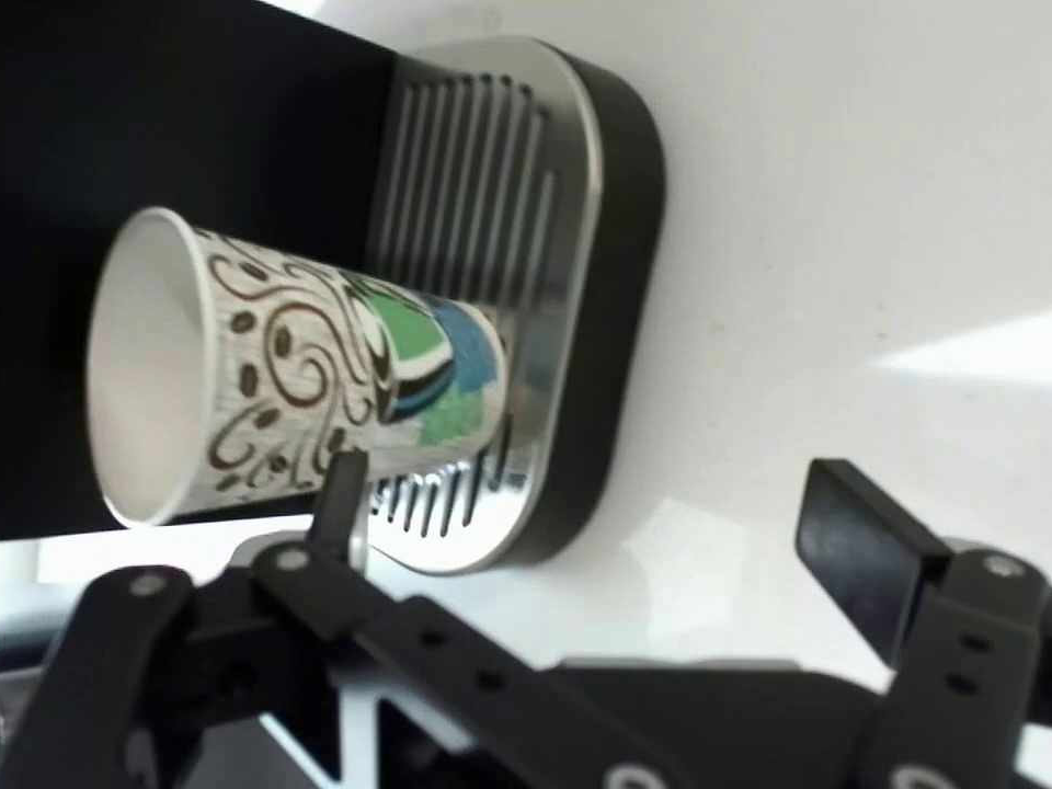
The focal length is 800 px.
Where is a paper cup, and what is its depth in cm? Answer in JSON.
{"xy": [317, 367], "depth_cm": 21.2}
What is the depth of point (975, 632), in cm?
9.3
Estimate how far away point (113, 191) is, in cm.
26.7
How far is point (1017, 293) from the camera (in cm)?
19.5
